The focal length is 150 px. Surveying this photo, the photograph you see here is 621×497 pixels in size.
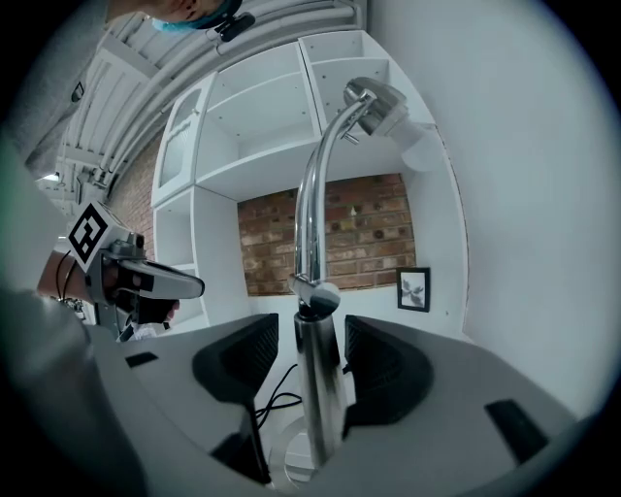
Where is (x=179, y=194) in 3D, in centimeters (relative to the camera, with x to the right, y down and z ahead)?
(-43.8, -17.4, 37.7)

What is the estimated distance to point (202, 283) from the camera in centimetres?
16.4

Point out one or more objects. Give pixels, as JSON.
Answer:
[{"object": "upright stem", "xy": [317, 387]}]

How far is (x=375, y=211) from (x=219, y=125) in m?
0.739

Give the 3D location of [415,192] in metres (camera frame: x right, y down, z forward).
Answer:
(0.350, -0.182, 0.415)

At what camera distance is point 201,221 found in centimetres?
39.2

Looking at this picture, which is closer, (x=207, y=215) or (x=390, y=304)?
(x=207, y=215)

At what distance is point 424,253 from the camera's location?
419 millimetres

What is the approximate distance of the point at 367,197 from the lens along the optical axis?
1.847 feet

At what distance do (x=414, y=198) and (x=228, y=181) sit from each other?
617mm

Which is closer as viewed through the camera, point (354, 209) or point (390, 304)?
point (390, 304)

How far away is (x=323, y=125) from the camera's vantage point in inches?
10.82

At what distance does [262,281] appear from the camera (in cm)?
65.8

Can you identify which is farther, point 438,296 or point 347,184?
point 347,184

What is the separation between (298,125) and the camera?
1.768 ft

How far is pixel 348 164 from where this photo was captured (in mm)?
413

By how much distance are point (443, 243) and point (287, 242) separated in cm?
55.6

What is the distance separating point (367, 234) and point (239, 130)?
0.720 m
